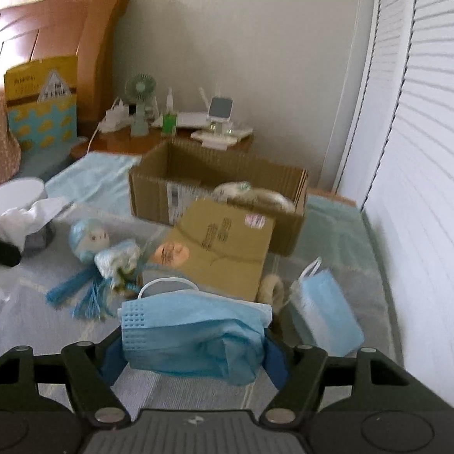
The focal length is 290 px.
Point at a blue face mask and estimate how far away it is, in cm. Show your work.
Pixel: (194, 332)
Edge pixels: (121, 324), (263, 344)
Apparent span = sqrt((263 - 121)^2 + (344 - 324)^2) = 143 px
True span ≈ 6.0 cm
Distance from the camera = focal length * true span / apparent span = 290 * 6.0 / 143 = 12.2 cm
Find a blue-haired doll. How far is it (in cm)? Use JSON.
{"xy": [97, 255], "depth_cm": 29.3}
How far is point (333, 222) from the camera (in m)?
0.420
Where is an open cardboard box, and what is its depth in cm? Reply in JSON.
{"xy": [217, 174], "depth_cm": 44.7}
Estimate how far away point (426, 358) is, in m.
0.205
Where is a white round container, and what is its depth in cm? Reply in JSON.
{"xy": [12, 197], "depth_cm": 30.2}
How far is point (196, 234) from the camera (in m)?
0.271
